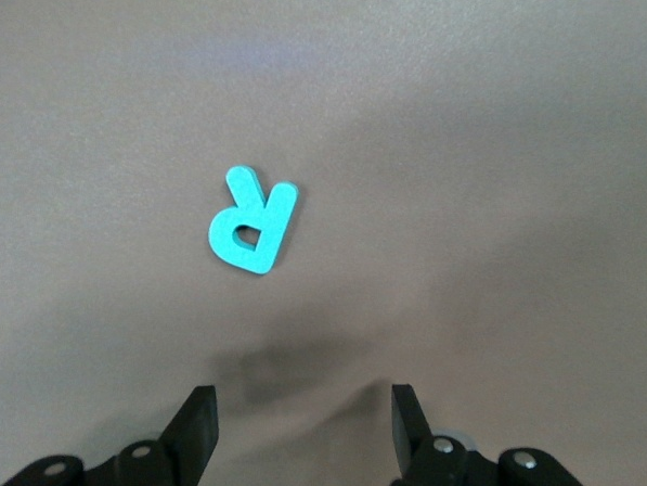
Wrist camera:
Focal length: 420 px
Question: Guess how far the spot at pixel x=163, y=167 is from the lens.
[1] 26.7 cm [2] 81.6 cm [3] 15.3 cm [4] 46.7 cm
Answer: 3

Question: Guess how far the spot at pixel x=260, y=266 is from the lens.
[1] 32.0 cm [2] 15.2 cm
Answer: 2

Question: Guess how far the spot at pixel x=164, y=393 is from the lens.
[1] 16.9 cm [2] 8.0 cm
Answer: 1

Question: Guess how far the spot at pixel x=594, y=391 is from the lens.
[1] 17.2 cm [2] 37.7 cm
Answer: 1

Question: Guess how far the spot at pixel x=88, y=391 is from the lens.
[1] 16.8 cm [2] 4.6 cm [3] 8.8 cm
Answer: 1

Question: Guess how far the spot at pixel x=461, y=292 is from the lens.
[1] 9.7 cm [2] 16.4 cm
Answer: 2

